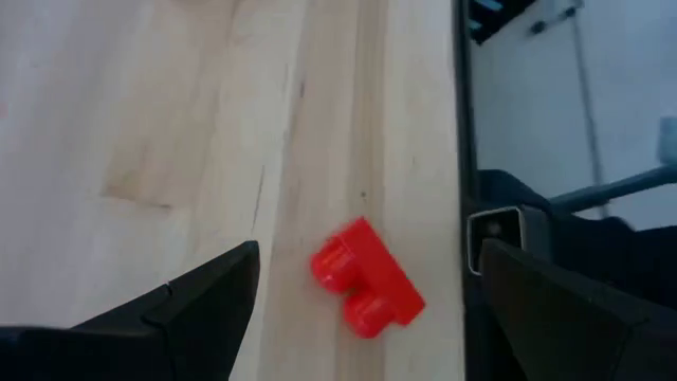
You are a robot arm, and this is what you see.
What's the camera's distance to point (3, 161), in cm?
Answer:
15.8 cm.
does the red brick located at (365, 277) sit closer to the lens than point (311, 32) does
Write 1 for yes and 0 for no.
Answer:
1
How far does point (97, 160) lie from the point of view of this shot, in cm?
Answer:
17.4 cm.
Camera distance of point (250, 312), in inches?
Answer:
3.8 in.
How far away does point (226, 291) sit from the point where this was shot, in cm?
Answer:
8.1 cm.
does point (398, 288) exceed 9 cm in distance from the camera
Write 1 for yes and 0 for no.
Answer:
1
